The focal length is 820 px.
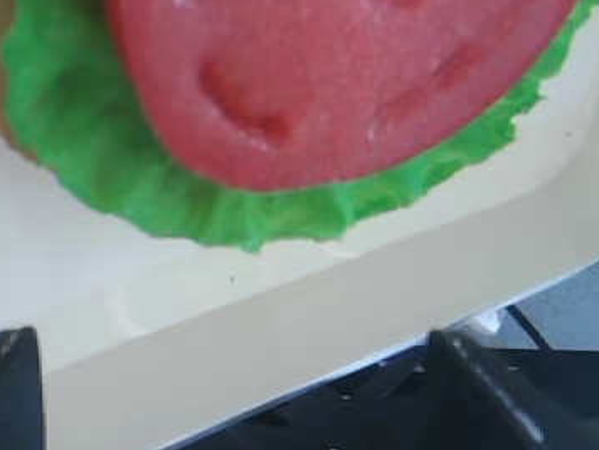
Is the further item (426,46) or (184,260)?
(184,260)

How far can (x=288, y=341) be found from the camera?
201mm

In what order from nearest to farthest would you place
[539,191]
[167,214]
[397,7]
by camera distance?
1. [397,7]
2. [167,214]
3. [539,191]

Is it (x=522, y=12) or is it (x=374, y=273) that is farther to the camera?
(x=374, y=273)

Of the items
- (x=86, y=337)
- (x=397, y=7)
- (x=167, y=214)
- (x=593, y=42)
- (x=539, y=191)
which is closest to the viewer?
(x=397, y=7)

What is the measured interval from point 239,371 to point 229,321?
0.012 m

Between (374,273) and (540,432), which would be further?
(374,273)

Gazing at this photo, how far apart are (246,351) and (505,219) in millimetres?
84

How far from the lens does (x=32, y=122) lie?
11.2 cm

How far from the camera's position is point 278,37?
10.7 cm

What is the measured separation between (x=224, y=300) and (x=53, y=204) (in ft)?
0.191

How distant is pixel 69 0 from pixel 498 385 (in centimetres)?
7.1

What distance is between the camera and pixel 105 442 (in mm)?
177

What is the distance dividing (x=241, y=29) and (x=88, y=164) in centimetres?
3.4

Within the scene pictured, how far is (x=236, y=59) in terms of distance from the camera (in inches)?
4.19

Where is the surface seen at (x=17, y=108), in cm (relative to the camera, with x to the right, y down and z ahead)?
(-3.8, -1.6, 10.9)

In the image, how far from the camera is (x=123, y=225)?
16.3 cm

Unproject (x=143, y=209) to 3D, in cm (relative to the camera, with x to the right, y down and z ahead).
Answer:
(-2.5, -0.2, 13.3)

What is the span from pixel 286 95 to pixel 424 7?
2.3 cm

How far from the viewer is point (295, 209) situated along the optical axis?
15.5 cm

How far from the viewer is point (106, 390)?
0.597 feet

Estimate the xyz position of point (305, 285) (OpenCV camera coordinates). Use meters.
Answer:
(0.001, 0.015, 0.207)

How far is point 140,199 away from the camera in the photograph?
0.432 ft
